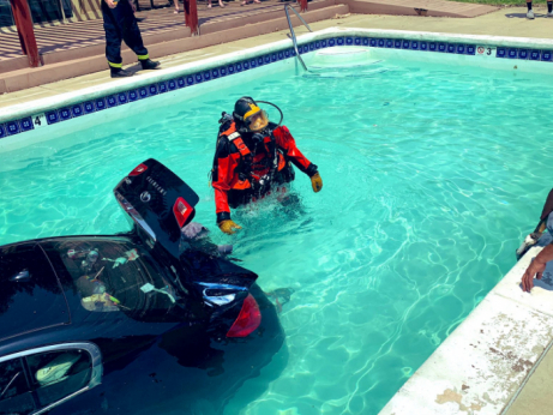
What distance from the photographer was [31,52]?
1007 cm

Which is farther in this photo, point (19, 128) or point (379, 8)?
point (379, 8)

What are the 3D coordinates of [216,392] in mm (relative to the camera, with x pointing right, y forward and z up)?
(-388, 3467, -1198)

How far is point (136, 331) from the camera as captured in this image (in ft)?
9.74

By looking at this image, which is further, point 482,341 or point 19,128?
point 19,128

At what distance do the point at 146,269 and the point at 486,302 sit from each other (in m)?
2.30

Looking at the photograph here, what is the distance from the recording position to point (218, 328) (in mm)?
3380

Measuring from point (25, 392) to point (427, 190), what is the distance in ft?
16.4

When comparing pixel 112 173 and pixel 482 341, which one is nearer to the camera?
pixel 482 341

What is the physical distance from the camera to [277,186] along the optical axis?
5.54 meters

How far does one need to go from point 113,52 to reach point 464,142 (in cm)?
643

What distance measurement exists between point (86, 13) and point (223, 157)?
492 inches

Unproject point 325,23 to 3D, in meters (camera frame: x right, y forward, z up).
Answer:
(1.38, 15.08, 5.16)

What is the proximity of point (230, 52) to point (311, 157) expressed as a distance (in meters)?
5.35

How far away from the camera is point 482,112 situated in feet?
29.5

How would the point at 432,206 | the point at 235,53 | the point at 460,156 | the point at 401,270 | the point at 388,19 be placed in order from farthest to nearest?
the point at 388,19, the point at 235,53, the point at 460,156, the point at 432,206, the point at 401,270

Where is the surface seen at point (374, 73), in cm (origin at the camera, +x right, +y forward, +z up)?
(210, 1153, 286)

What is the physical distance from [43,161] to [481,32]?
962 centimetres

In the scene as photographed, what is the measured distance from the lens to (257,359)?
3.75m

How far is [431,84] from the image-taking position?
35.0 feet

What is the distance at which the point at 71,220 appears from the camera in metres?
6.28

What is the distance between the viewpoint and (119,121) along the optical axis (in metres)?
9.41

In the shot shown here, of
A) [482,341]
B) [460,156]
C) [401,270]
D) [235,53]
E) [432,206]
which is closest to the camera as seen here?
[482,341]
